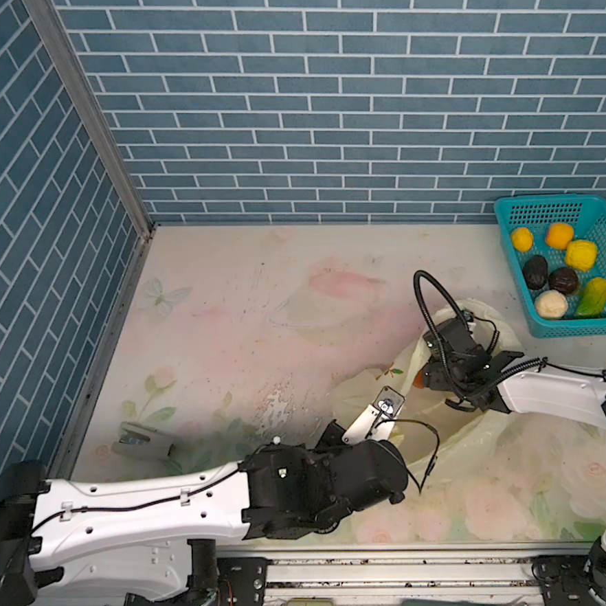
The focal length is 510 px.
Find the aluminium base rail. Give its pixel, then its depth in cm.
(365, 589), 76.8 cm
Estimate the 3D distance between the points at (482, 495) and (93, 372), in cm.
79.9
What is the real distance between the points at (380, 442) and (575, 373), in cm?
23.8
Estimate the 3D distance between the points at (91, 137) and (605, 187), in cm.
115.2
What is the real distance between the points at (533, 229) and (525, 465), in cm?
54.9
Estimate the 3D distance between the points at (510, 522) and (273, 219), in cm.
85.3
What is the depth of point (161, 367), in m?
0.996
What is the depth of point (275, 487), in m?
0.505
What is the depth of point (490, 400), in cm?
69.2
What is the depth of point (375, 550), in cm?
80.2
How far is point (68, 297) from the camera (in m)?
0.956
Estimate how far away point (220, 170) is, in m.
1.152
